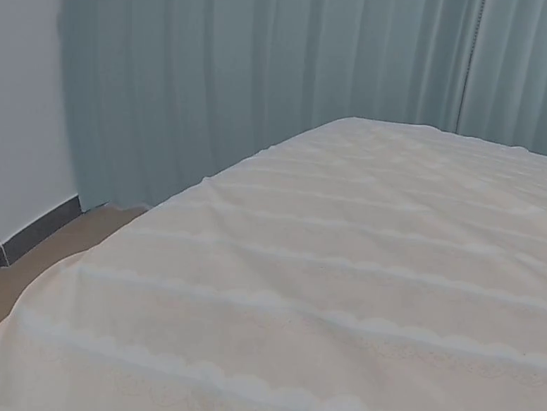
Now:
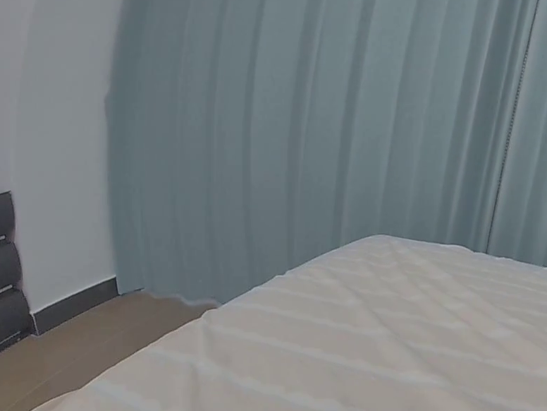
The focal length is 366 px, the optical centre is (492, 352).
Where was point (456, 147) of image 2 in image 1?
[425, 33]
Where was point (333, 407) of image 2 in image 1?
[342, 224]
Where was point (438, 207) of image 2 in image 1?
[406, 92]
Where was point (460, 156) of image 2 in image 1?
[429, 41]
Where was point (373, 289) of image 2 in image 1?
[356, 155]
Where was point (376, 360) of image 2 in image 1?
[372, 198]
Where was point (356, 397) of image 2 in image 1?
[360, 218]
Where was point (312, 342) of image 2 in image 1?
[312, 188]
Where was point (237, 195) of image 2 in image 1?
[200, 92]
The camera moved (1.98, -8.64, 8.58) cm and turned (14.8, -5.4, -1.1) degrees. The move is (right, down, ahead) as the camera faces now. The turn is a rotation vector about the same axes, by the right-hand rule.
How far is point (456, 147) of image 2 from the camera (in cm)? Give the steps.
Match in image 1: (425, 33)
Lens distortion: too large to triangulate
Estimated depth ≈ 109.5 cm
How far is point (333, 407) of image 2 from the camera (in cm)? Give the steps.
Match in image 1: (342, 224)
Lens distortion: too large to triangulate
Estimated depth ≈ 29.9 cm
